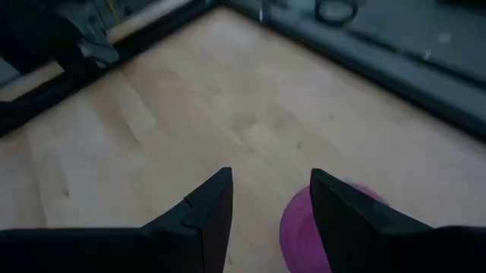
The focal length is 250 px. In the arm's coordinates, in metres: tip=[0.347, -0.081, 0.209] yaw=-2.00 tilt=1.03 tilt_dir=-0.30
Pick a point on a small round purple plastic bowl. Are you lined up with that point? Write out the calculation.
Small round purple plastic bowl: at (301, 245)
Spot straight below the gripper: (292, 269)
Error right in the picture: about 0.013 m
Error up in the picture: about 0.025 m
Picture right, in the arm's axes = (cos(yaw), sin(yaw)) = (cos(-2.00), sin(-2.00)) = (-0.416, -0.909)
Picture up, in the arm's axes = (-sin(yaw), cos(yaw)) = (0.909, -0.416)
Move = error right * picture right + error up * picture up = 0.013 * (-0.416, -0.909) + 0.025 * (0.909, -0.416) = (0.017, -0.022) m
Goal = tip + move = (0.347, -0.081) + (0.017, -0.022) = (0.364, -0.103) m
Length of the move = sqrt(0.017^2 + (-0.022)^2) = 0.028 m
Lined up (within 0.02 m)? 0.028 >= 0.02, so no
